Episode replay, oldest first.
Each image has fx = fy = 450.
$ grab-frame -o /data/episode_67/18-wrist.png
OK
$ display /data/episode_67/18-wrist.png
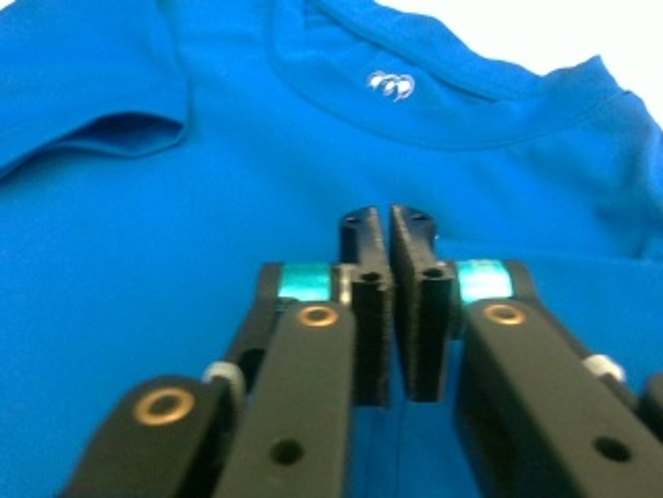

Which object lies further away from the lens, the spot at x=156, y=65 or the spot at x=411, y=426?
The spot at x=156, y=65 sits farther back.

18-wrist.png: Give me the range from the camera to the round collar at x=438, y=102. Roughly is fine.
Approximately 6 inches.

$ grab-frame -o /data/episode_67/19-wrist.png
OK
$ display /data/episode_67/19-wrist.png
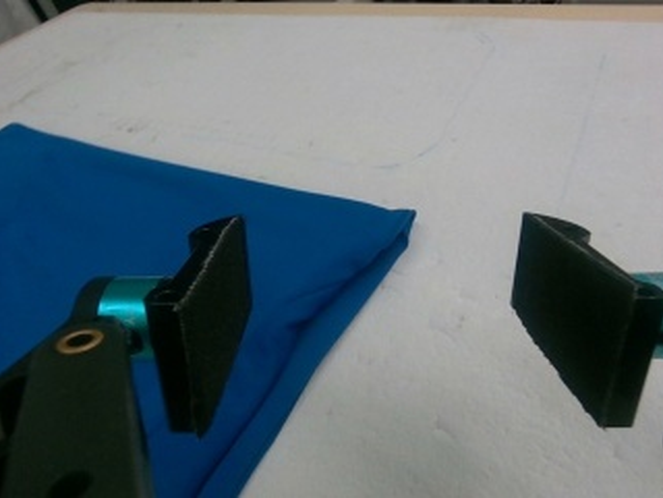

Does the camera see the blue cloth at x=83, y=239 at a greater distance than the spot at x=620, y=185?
Yes.

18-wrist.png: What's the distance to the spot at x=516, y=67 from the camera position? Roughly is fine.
The depth is 6 inches.

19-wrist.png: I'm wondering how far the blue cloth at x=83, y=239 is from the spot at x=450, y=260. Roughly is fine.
8 inches

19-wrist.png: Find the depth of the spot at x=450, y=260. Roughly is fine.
Maybe 8 inches.

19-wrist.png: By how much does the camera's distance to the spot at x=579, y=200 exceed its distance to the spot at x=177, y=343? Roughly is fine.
Just about 5 inches.

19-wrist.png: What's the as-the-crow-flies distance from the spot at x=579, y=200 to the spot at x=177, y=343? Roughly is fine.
8 inches

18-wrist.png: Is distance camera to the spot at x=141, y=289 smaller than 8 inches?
Yes.

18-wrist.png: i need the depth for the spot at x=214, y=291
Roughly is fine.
Close to 5 inches.

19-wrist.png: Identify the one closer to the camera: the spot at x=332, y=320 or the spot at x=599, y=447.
It looks like the spot at x=599, y=447 is nearer.

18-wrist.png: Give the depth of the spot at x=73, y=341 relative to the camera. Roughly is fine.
It's 5 inches away.

